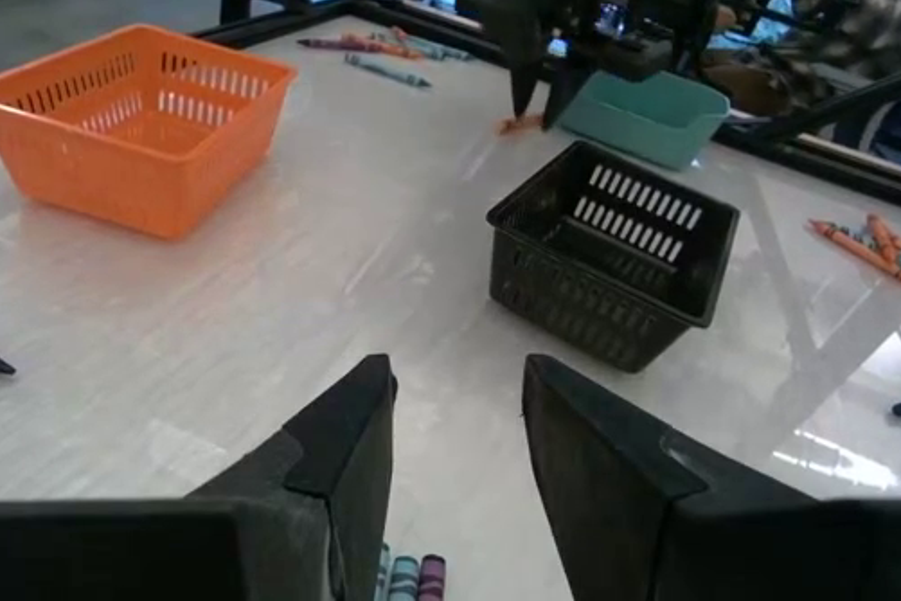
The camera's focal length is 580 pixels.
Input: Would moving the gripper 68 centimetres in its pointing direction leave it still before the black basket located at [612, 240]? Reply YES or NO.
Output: NO
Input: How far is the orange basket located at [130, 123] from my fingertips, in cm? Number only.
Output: 36.1
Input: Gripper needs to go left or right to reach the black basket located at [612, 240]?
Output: right
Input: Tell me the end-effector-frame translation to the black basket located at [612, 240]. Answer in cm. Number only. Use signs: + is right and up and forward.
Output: (13.1, -5.3, 28.7)
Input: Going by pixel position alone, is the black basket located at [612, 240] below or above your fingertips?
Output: above
